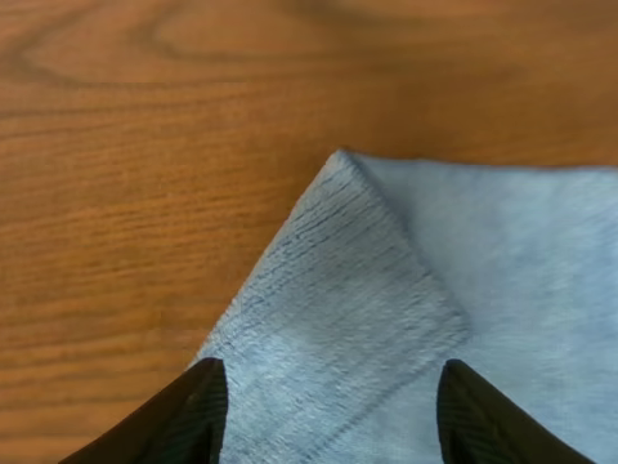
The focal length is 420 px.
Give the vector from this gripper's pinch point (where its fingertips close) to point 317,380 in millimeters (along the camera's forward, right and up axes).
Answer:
(94, 0, -34)

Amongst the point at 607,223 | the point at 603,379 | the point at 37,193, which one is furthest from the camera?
the point at 37,193

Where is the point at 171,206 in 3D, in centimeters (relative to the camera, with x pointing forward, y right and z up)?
(23.1, -7.4, 1.4)

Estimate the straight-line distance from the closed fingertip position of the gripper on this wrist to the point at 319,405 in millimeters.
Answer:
104

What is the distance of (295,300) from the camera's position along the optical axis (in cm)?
19.3

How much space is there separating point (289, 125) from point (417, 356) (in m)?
0.141

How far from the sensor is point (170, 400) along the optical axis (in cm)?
7.3

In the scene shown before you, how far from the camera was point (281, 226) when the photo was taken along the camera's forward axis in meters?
0.221

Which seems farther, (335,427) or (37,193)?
(37,193)

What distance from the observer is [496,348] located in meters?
0.194

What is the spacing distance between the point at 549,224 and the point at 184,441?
202mm

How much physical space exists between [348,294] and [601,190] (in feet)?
0.477

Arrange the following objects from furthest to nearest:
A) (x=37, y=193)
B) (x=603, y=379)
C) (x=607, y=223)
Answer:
(x=37, y=193)
(x=607, y=223)
(x=603, y=379)

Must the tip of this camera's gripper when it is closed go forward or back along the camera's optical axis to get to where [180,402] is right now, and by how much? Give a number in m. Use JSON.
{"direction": "back", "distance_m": 0.024}

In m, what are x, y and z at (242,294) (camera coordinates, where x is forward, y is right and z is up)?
(0.196, -0.031, -0.029)

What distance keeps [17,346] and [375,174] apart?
0.203 meters

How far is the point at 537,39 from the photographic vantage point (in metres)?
0.240

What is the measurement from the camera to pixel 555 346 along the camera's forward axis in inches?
7.55

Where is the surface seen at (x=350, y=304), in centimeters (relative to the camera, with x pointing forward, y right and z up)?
(19.4, 2.0, -3.4)

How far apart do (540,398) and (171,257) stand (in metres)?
0.192

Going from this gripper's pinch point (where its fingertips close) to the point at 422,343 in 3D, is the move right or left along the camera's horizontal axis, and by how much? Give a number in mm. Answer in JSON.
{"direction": "right", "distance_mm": 50}

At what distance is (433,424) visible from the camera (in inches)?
7.38

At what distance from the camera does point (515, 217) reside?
211 millimetres

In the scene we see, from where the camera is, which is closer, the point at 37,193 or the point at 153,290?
the point at 153,290

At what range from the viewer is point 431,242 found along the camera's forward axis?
0.211m

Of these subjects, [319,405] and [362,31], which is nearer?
[319,405]

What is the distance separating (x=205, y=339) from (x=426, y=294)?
11.0cm
